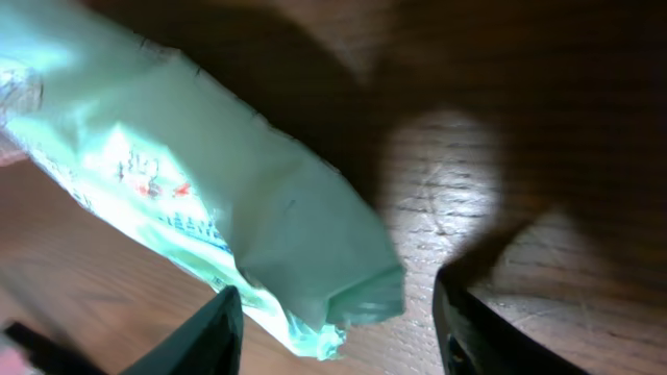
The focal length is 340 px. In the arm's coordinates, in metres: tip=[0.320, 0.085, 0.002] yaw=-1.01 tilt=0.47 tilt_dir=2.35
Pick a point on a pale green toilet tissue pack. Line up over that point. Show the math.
Pale green toilet tissue pack: at (161, 151)
Where the gripper would land: (329, 310)
Gap right in the picture ~ -0.033 m
Gap up in the picture ~ 0.048 m
Picture right, in the arm's axes = (cos(yaw), sin(yaw)) = (cos(-1.01), sin(-1.01)) = (0.532, -0.847)
Picture up, in the arm's axes = (-sin(yaw), cos(yaw)) = (0.847, 0.532)
Move = gap right * picture right + gap up * picture up = -0.033 * (0.532, -0.847) + 0.048 * (0.847, 0.532) = (0.023, 0.053) m
Target = tip + move = (0.320, 0.085) + (0.023, 0.053) = (0.343, 0.138) m
Length of the move = sqrt(0.023**2 + 0.053**2) = 0.058 m
Lined up to begin with (within 0.02 m)? 0.058 >= 0.02, so no
